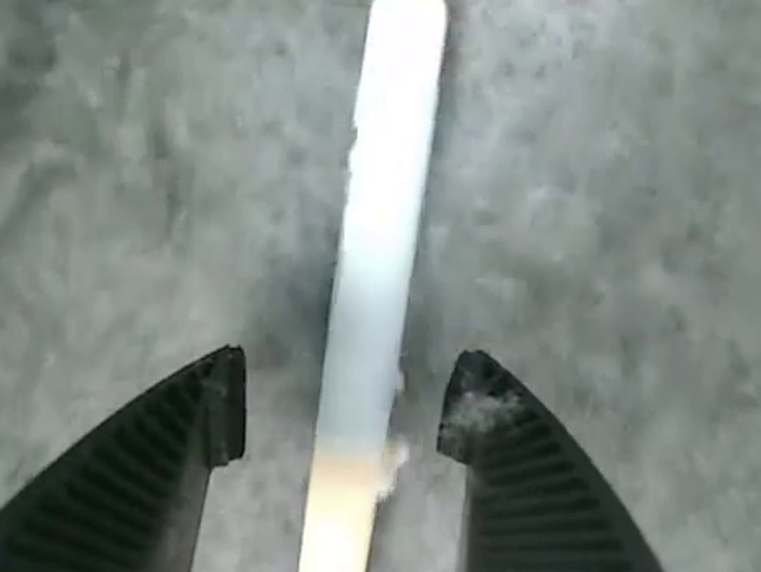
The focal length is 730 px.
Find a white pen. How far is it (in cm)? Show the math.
Pixel: (389, 187)
Edges: (331, 308), (405, 318)
Size in pixels = sqrt((405 - 331)^2 + (318 - 308)^2) = 75 px
Real size ≈ 1.3 cm
Depth = focal length * real size / size in pixels = 730 * 1.3 / 75 = 12.7 cm
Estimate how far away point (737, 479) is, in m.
0.140
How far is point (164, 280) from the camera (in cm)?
12.8
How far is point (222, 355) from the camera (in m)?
0.123
